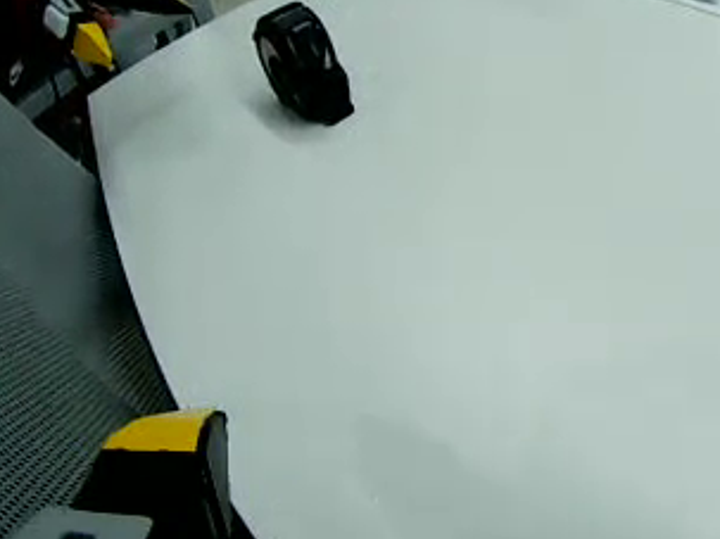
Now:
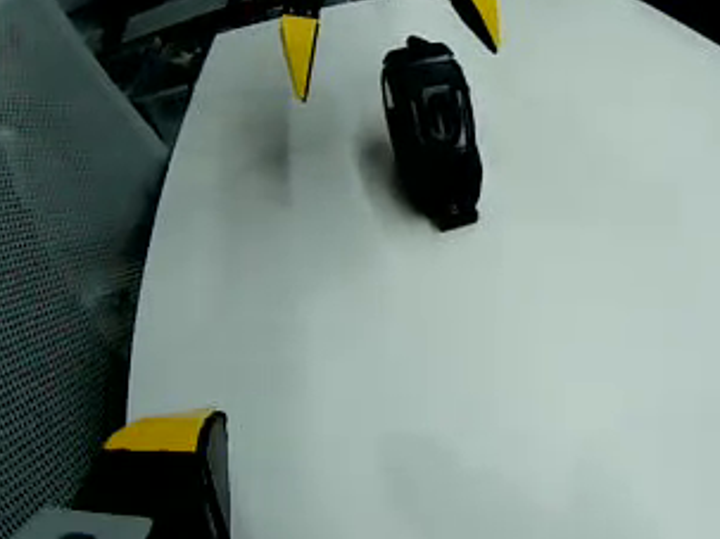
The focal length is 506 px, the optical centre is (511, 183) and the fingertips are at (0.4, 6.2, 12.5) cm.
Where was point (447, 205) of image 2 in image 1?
[329, 108]
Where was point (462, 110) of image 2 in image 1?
[323, 37]
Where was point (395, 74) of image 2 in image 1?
[268, 29]
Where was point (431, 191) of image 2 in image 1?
[317, 99]
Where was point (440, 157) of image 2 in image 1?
[315, 76]
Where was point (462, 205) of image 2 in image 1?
[339, 104]
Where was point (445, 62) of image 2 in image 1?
[300, 10]
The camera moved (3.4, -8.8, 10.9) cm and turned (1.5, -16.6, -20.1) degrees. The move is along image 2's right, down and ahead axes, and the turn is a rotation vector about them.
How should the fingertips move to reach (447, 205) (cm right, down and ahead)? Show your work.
Match in image 1: (329, 108)
Lens distortion: too large to triangulate
Estimated depth ≈ 29.0 cm
Right of the camera = (x - centre x) · depth / focal length = (447 - 511) · 29.0 / 506 = -3.7 cm
Down from the camera = (y - centre y) · depth / focal length = (205 - 183) · 29.0 / 506 = 1.3 cm
From the fingertips = (right, down, depth) - fingertips = (-3.7, 1.3, 29.0) - (0.4, 6.2, 12.5) = (-4.1, -4.9, 16.5) cm
Would the fingertips close on that exact spot? no
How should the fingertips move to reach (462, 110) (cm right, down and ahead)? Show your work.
Match in image 1: (323, 37)
Lens distortion: too large to triangulate
Estimated depth ≈ 27.6 cm
Right of the camera = (x - centre x) · depth / focal length = (462 - 511) · 27.6 / 506 = -2.7 cm
Down from the camera = (y - centre y) · depth / focal length = (110 - 183) · 27.6 / 506 = -4.0 cm
From the fingertips = (right, down, depth) - fingertips = (-2.7, -4.0, 27.6) - (0.4, 6.2, 12.5) = (-3.1, -10.2, 15.1) cm
Would the fingertips close on that exact spot? no
